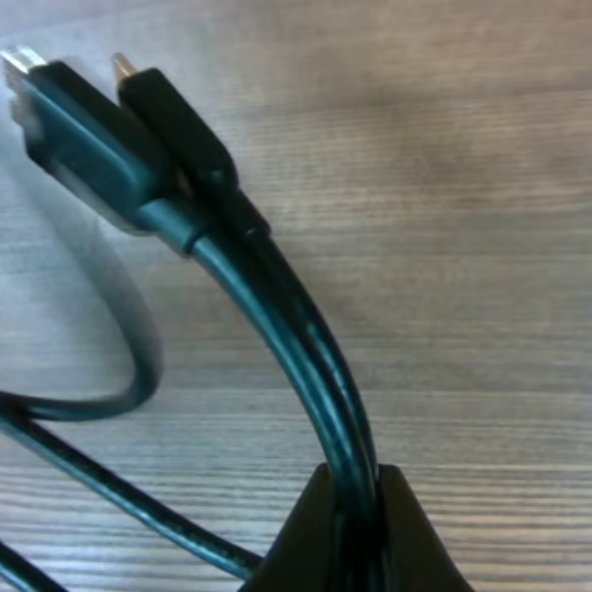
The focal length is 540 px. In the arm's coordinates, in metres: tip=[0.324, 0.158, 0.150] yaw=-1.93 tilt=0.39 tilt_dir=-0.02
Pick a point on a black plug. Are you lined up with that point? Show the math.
Black plug: pixel (94, 148)
Where the gripper would land: (409, 346)
Offset right in the image ≈ -0.034 m
Offset up in the image ≈ 0.057 m
Image right, in the arm's axes = (cos(yaw), sin(yaw)) = (cos(-1.93), sin(-1.93)) = (-0.352, -0.936)
Image up, in the arm's axes = (-sin(yaw), cos(yaw)) = (0.936, -0.352)
Move = offset right × image right + offset up × image up = -0.034 × (-0.352, -0.936) + 0.057 × (0.936, -0.352) = (0.065, 0.012) m
Goal = tip + move = (0.324, 0.158) + (0.065, 0.012) = (0.389, 0.170) m
Length of the move = √(0.065² + 0.012²) = 0.066 m
Lined up (within 0.02 m)? 0.066 ≥ 0.02, so no
